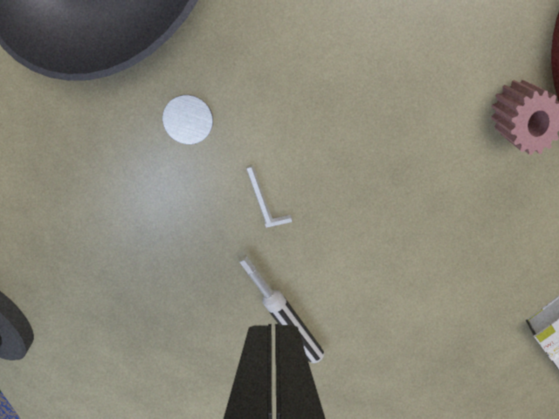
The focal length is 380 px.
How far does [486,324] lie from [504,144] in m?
0.14

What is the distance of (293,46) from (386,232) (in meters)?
0.11

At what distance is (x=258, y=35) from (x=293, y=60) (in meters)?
0.02

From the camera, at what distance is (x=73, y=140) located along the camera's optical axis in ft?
0.60

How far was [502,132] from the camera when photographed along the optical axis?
163mm

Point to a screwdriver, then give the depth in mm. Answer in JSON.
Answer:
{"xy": [283, 311], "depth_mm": 224}

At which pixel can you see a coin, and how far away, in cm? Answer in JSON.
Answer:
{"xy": [188, 119], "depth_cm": 17.5}

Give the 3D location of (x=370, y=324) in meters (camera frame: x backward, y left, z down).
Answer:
(-0.246, -0.062, 0.078)

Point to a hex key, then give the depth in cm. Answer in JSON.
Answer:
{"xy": [263, 201], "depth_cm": 19.5}

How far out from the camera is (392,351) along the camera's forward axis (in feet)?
0.86

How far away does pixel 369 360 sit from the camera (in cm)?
26.8

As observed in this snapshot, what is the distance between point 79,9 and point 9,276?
21.3 cm

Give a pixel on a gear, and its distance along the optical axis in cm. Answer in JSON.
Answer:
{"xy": [519, 112], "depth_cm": 14.5}

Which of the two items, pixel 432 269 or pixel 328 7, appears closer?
pixel 328 7

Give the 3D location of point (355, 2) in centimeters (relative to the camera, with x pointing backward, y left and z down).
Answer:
(-14.6, -3.3, -9.0)

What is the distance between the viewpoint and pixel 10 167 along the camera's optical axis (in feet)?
0.63

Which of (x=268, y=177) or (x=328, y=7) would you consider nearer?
(x=328, y=7)

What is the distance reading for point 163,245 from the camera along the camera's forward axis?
218mm

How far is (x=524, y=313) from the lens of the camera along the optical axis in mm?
241

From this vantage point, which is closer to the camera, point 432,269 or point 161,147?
point 161,147

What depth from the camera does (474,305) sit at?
0.774 ft
